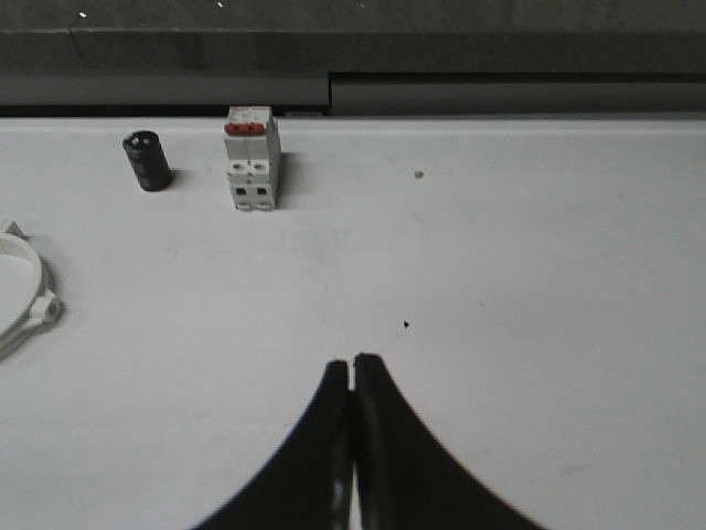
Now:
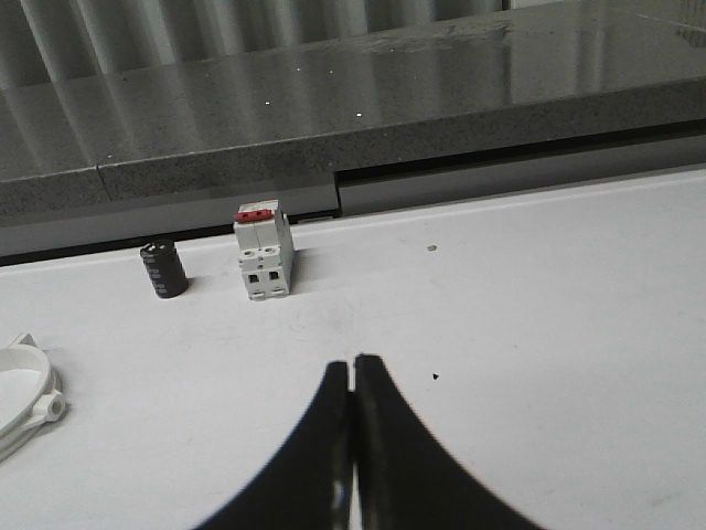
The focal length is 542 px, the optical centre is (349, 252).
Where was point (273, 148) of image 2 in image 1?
[267, 39]
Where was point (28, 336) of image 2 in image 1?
[13, 224]
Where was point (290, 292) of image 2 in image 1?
[276, 206]
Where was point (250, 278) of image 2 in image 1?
[238, 191]
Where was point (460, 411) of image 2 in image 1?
[423, 361]
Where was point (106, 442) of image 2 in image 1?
[104, 350]
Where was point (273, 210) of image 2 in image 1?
[264, 123]
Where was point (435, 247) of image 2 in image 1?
[421, 174]
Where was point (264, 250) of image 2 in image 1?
[253, 165]
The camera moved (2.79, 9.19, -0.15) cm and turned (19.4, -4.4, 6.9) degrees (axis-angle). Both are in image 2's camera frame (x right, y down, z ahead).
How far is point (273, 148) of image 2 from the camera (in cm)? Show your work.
In image 1: (267, 39)
Lens distortion: small
Without the rotation = (267, 39) rotated by (-19.4, 4.4, -6.9) degrees = (301, 241)
Shift in y = 241 - 148 = 93 px
Pixels from centre = 241 - 252 = -11 px
Depth = (focal length * move down - pixels from centre * move ahead) / shift = (542 * 9.19 - (-11) * (-0.15)) / 93 = (4980.98 - 1.65) / 93 = 4979.33 / 93 = 53.5 cm
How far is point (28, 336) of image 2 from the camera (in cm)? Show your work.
In image 1: (13, 224)
Lens distortion: small
Without the rotation = (13, 224) rotated by (-19.4, 4.4, -6.9) degrees = (63, 448)
Shift in y = 448 - 336 = 112 px
Pixels from centre = 448 - 252 = 196 px
Depth = (focal length * move down - pixels from centre * move ahead) / shift = (542 * 9.19 - 196 * (-0.15)) / 112 = (4980.98 - (-29.4)) / 112 = 5010.38 / 112 = 44.7 cm
